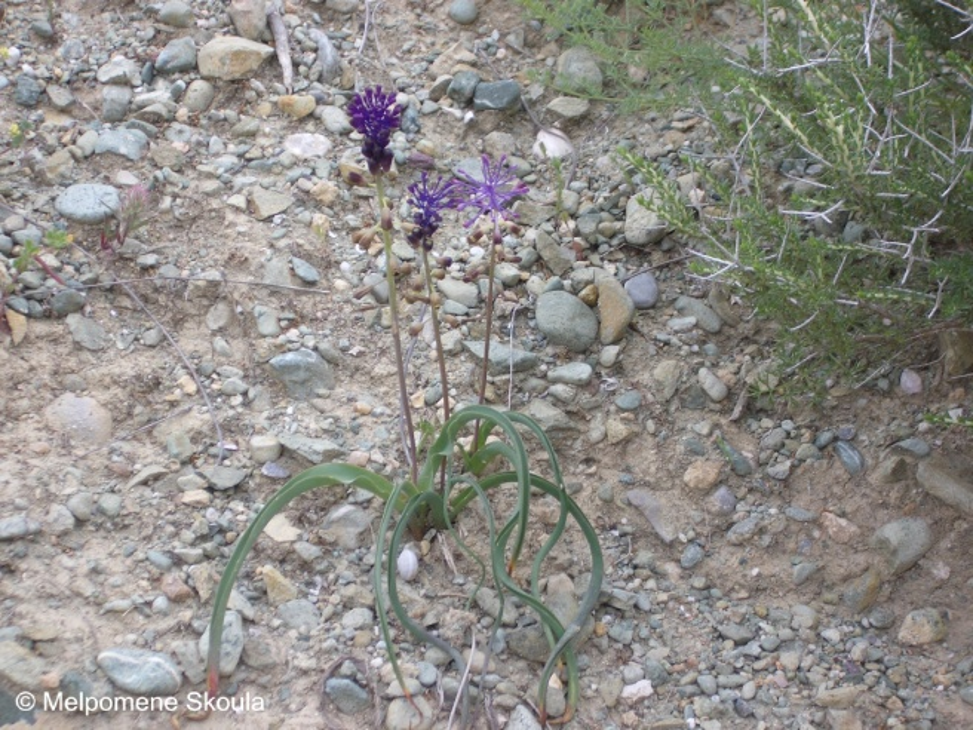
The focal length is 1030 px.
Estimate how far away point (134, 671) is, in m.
2.24
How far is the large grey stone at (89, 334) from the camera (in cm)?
296.5
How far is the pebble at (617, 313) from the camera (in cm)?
310.2
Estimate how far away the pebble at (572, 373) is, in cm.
299.0
